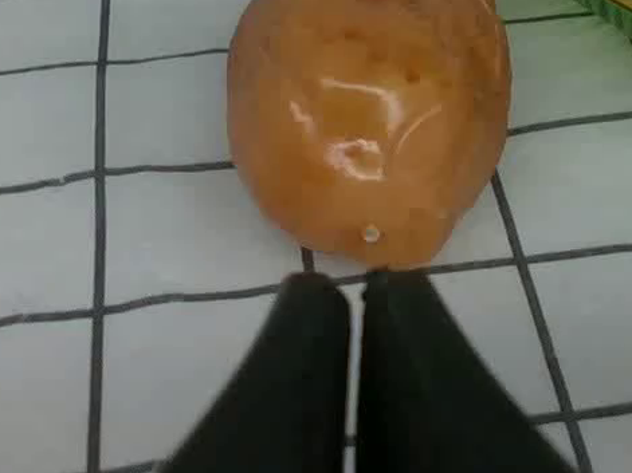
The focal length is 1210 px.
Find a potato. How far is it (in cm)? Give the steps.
Pixel: (368, 51)
Opposite edges: (227, 91), (509, 91)
Apparent size = 509 - 227 = 282 px
Actual size: about 6.3 cm
Distance = focal length * actual size / apparent size = 1210 * 6.3 / 282 = 27.0 cm
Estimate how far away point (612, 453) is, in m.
0.244
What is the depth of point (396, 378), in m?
0.094
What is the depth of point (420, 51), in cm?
25.6
